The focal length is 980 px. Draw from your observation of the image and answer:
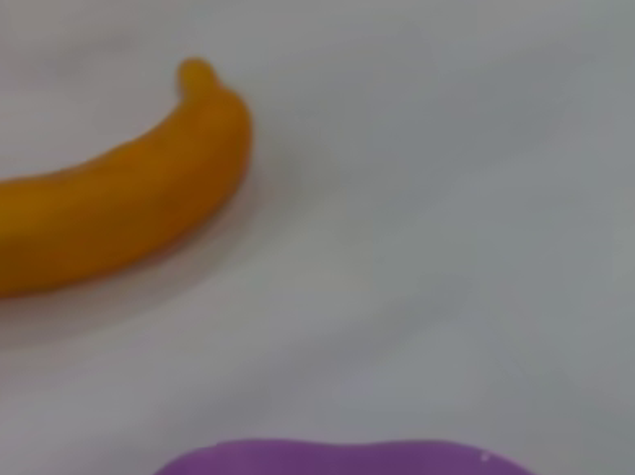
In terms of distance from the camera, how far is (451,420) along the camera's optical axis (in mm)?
360

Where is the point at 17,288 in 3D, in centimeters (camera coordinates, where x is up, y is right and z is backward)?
(-2.0, -11.7, -38.2)

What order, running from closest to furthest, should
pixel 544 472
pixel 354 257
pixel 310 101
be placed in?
pixel 544 472
pixel 354 257
pixel 310 101

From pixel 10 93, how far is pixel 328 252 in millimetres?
176

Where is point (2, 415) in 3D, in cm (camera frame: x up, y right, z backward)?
(-6.5, -11.4, -35.3)

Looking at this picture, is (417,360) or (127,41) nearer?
(417,360)

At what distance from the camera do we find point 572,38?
51.2 centimetres

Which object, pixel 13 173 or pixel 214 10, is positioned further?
pixel 214 10

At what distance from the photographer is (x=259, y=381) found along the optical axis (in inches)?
14.46

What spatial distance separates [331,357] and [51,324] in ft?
0.360

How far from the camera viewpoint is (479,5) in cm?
52.9

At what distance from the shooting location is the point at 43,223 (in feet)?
1.218

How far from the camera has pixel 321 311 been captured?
39.0cm

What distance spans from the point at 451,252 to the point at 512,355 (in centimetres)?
5.4

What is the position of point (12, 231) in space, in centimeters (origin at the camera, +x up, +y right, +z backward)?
(0.2, -11.5, -36.8)

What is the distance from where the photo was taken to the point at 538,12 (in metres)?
0.526

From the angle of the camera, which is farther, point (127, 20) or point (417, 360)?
point (127, 20)

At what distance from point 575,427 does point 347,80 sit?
0.676 ft

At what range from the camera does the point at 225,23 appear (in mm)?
509

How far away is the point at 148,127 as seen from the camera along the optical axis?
454 mm

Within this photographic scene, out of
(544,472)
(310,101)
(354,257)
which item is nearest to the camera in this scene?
(544,472)

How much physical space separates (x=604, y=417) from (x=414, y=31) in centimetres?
23.2

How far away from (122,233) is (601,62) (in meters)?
0.259
